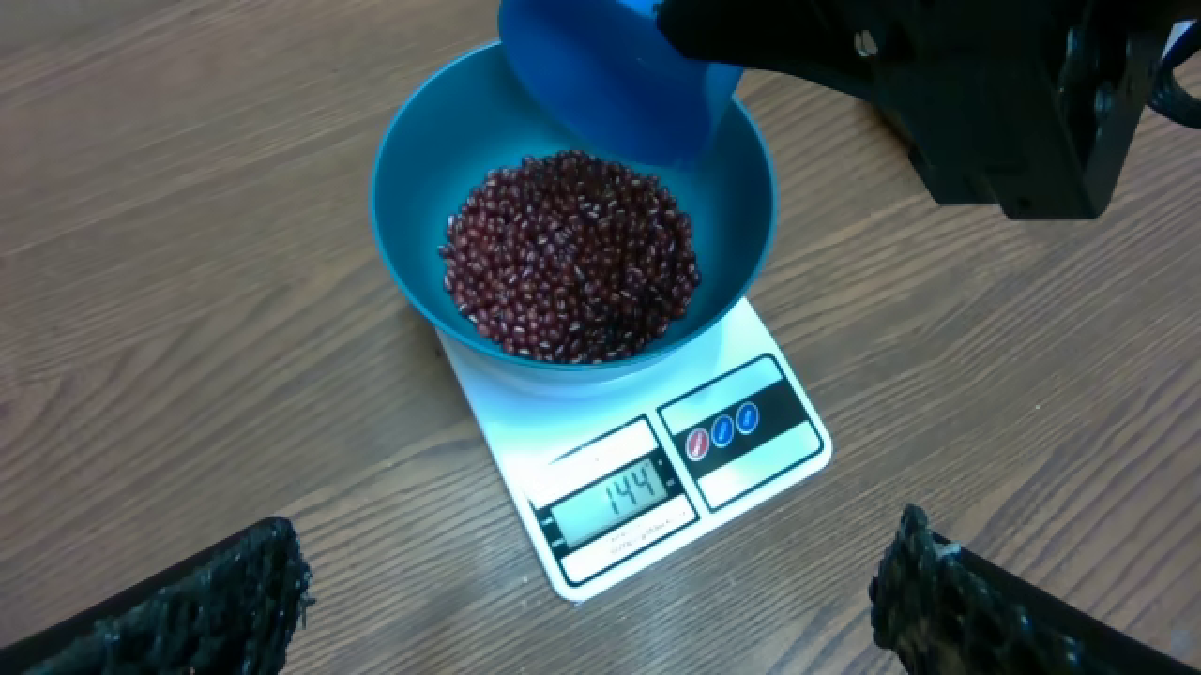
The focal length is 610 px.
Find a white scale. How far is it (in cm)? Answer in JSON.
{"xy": [644, 450], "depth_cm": 29.0}
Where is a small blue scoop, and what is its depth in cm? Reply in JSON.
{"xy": [640, 96], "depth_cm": 21.9}
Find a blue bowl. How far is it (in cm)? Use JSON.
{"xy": [470, 124], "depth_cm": 29.2}
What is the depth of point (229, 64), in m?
0.399
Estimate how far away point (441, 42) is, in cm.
41.4
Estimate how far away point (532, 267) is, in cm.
28.4
